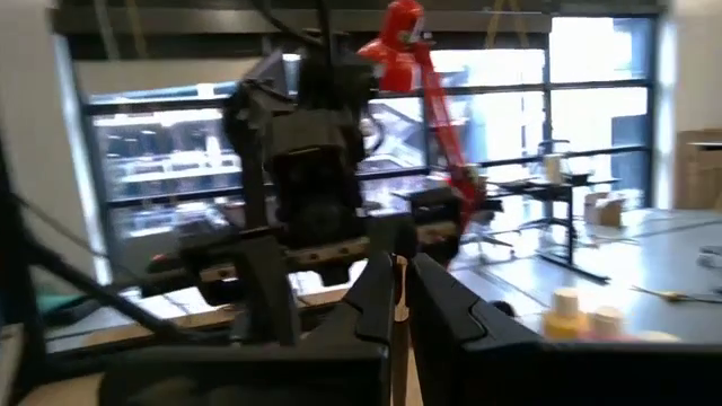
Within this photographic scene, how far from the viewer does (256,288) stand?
0.700 ft

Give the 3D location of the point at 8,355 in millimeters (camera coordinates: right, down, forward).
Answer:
(-534, 227, 540)

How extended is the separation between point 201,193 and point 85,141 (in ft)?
3.347

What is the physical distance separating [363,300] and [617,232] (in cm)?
466.4

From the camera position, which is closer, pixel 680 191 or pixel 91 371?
pixel 91 371

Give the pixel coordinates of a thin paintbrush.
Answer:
[401, 306]

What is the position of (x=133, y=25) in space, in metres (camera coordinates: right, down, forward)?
(-2.002, -1.521, 3.091)

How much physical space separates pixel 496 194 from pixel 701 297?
4.789ft

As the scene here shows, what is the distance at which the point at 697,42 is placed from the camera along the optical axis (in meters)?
4.207

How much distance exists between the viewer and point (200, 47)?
3.257 metres

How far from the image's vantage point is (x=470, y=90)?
12.590 ft

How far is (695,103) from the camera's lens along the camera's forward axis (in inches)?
169.61

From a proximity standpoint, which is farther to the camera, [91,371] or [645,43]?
[645,43]

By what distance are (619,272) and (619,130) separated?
7.787 feet

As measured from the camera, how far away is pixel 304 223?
0.236 m

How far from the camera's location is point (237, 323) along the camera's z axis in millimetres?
715

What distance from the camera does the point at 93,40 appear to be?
302.9 centimetres

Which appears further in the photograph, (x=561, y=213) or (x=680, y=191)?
(x=680, y=191)
